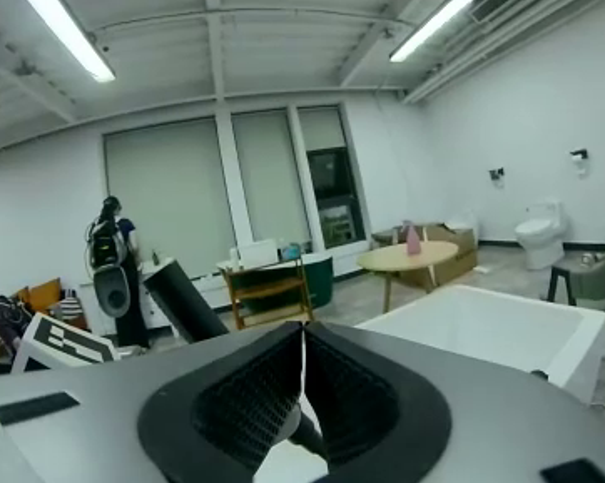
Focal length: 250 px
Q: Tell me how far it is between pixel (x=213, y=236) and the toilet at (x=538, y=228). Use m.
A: 3.59 metres
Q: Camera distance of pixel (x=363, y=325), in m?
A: 1.04 metres
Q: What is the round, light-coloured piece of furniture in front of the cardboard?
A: A round wooden table
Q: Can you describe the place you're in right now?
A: I'm in a white-walled room with exposed beams and pipes overhead, long ceiling lights and tall windows mostly covered by blinds. A person wearing a large backpack-like device stands on the left near the windows. Around the room are a round table, a wooden rack, bathroom fixtures and some cardboard boxes.
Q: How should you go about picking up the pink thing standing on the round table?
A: Close the gripper gently around its body and lift it straight up, keeping it upright.
